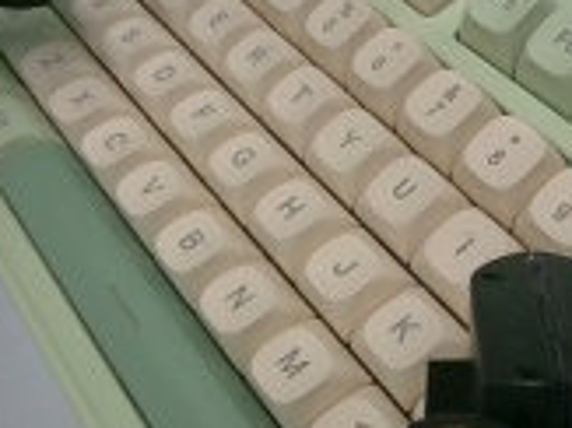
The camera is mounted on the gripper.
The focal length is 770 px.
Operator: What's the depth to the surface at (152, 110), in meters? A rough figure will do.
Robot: Its depth is about 0.19 m.
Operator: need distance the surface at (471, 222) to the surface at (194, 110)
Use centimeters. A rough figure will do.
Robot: Best guess: 7 cm.
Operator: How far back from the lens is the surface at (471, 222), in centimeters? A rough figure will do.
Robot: I'd estimate 14 cm.
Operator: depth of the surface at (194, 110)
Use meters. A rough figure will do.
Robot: About 0.19 m.
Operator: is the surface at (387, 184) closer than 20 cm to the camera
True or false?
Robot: True
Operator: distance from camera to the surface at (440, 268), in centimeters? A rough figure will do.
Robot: Roughly 14 cm from the viewpoint.
